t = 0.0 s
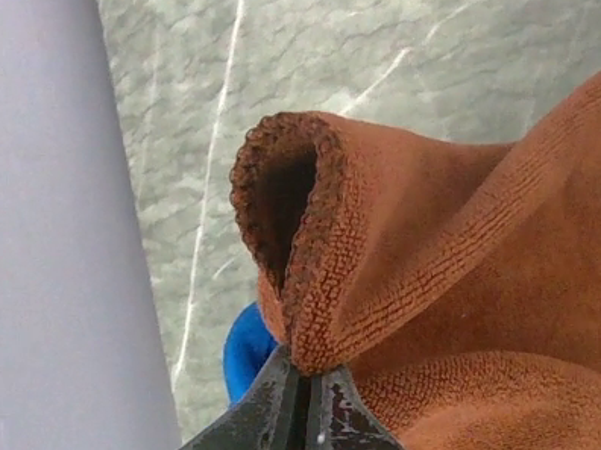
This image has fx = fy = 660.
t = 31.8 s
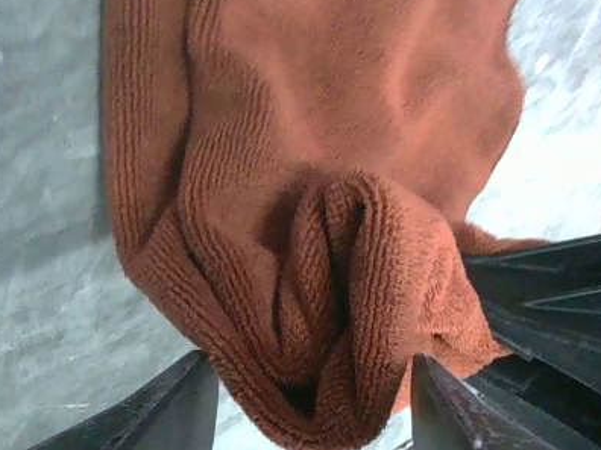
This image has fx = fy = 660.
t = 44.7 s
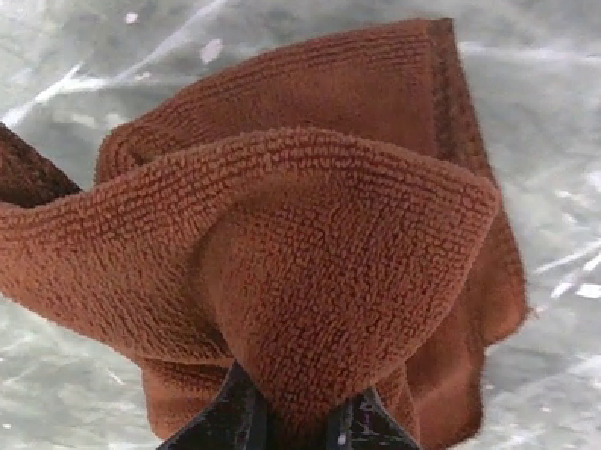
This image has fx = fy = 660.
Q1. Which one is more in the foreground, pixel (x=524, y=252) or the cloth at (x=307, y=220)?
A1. The cloth at (x=307, y=220)

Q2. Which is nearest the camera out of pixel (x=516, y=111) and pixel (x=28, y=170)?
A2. Pixel (x=28, y=170)

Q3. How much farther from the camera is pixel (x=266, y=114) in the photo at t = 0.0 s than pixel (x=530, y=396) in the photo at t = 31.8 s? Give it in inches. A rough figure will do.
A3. 5 inches

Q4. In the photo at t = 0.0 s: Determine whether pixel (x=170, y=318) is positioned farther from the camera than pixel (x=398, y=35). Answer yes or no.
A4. Yes

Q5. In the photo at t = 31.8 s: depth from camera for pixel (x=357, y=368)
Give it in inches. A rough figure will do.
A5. 6 inches

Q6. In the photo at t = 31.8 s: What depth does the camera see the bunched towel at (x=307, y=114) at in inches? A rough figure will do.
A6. 7 inches

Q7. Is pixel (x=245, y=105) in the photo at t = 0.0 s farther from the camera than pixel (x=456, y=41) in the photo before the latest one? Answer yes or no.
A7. Yes

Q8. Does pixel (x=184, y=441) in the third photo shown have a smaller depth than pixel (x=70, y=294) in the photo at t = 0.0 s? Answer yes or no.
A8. Yes

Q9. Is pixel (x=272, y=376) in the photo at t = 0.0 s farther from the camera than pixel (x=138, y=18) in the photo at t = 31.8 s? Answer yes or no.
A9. No

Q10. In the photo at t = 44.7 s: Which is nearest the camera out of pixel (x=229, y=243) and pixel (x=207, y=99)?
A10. Pixel (x=229, y=243)

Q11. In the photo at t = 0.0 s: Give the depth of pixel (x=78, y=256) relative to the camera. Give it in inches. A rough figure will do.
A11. 14 inches

